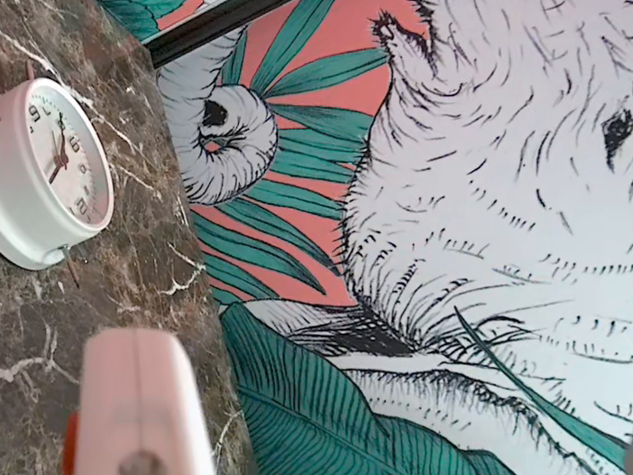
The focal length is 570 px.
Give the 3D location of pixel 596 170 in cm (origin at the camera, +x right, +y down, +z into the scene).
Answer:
(28.6, -6.7, 76.8)

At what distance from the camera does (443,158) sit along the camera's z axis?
0.791 metres

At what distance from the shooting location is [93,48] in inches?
22.41

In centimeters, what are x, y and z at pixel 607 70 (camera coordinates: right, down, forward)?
(29.7, -17.0, 77.7)

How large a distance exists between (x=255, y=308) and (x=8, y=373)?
1.687 feet

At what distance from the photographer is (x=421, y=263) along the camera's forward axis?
0.783 meters

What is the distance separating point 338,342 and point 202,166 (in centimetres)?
29.7

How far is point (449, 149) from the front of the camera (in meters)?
0.791

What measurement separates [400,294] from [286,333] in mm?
148

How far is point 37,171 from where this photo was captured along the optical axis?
29.8 centimetres

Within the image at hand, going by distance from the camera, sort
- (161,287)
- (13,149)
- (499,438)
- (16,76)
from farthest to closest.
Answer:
(499,438) > (161,287) > (16,76) > (13,149)

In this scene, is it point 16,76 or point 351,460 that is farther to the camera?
point 351,460

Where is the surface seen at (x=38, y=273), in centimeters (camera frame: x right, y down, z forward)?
(-18.7, 2.2, 35.7)

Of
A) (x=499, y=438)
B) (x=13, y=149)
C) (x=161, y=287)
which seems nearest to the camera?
(x=13, y=149)

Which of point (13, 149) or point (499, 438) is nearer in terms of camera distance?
point (13, 149)

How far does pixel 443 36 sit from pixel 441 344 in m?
0.354

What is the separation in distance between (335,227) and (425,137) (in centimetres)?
14.7

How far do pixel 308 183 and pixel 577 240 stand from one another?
11.80 inches

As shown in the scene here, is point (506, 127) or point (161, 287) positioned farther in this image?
point (506, 127)

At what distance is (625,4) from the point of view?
0.781 metres

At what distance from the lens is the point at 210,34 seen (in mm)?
825

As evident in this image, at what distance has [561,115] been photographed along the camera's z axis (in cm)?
77.9

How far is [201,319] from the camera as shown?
0.664 metres
